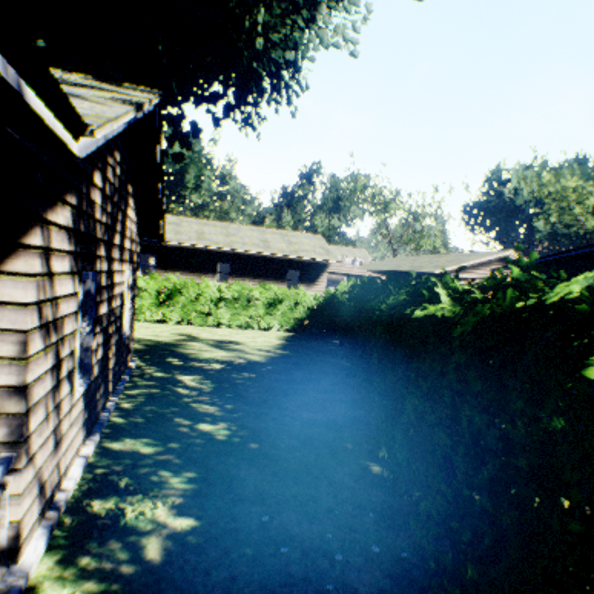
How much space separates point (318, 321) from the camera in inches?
1043

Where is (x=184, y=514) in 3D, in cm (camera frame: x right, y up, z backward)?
(-130, -256, -572)

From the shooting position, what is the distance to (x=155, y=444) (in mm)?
8001

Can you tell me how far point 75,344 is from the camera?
6181 mm

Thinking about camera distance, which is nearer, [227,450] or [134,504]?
[134,504]

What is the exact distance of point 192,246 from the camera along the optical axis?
35.0 metres

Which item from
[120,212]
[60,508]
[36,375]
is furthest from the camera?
[120,212]

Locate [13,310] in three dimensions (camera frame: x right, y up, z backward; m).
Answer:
(-2.28, -0.13, -4.20)

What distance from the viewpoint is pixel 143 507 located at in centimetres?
572

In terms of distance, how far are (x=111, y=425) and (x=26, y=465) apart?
453cm

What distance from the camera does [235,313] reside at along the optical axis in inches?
997

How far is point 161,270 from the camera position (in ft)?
114

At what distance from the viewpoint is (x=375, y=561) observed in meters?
4.94

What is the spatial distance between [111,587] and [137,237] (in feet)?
32.5

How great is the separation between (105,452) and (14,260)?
4.30m

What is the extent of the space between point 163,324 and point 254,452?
58.7 feet

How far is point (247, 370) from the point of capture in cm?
1481

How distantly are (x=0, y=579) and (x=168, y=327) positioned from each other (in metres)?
20.1

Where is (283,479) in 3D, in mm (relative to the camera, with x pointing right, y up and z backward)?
(-193, -2626, -6906)

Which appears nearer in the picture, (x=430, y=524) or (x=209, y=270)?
(x=430, y=524)

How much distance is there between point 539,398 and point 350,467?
210 inches

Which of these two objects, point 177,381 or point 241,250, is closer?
point 177,381

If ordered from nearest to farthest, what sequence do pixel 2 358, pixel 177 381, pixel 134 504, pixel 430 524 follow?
pixel 430 524
pixel 2 358
pixel 134 504
pixel 177 381
